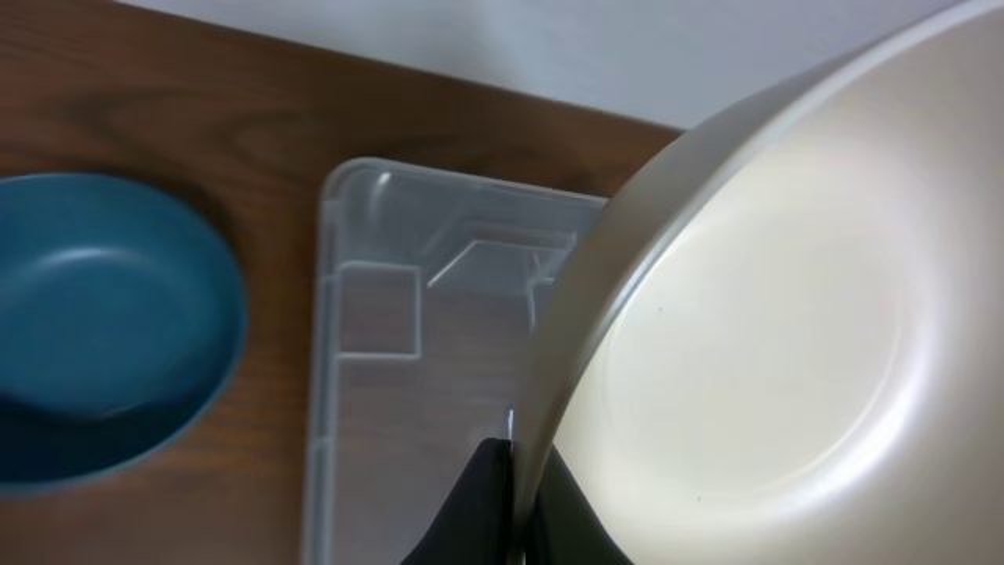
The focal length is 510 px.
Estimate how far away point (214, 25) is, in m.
0.414
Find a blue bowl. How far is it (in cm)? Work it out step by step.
Location: (123, 308)
Edges: (123, 179), (123, 463)
Size in pixels = 463 - 179 = 284 px
Real size ≈ 16.3 cm
Distance from the camera = focal length · real size / size in pixels = 510 · 16.3 / 284 = 29.3 cm
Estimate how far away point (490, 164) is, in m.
0.492
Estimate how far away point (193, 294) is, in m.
0.336
